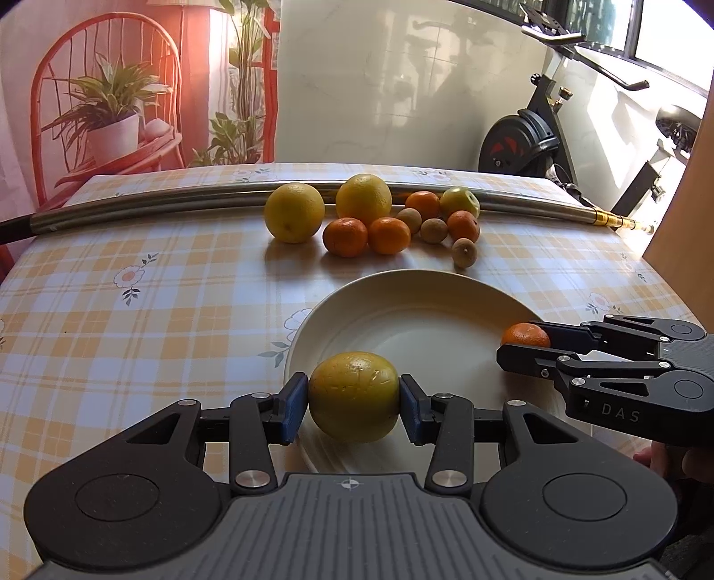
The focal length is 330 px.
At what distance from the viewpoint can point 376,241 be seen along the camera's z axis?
0.29 m

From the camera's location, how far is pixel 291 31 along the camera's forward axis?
3.157ft

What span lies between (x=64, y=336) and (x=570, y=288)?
48.6cm

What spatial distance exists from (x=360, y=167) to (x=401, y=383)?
0.42m

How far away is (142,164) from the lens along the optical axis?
1.992 ft

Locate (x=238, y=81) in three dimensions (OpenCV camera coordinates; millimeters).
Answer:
(-339, -671, 812)

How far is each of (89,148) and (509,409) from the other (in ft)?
2.47

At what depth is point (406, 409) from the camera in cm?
12.0

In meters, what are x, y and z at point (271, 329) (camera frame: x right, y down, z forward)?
(-0.055, 0.020, 0.229)

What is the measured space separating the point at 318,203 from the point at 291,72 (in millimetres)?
1163

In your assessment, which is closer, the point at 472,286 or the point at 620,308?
the point at 472,286

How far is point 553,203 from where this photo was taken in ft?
1.36

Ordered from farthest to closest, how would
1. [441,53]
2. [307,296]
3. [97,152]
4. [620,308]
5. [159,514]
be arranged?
[441,53], [97,152], [620,308], [307,296], [159,514]

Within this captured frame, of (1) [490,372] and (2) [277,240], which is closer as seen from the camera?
(1) [490,372]

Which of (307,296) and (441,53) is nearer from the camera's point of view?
(307,296)

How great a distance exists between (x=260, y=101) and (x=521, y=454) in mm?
1196

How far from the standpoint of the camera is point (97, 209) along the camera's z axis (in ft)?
0.98

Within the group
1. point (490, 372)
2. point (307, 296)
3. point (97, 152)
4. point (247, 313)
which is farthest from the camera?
point (97, 152)

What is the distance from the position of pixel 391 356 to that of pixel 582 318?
0.21 metres

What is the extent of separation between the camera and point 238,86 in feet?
2.69

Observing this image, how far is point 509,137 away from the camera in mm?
1157

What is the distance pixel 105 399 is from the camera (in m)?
0.17

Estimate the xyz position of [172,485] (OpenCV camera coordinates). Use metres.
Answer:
(-0.036, 0.037, 0.053)
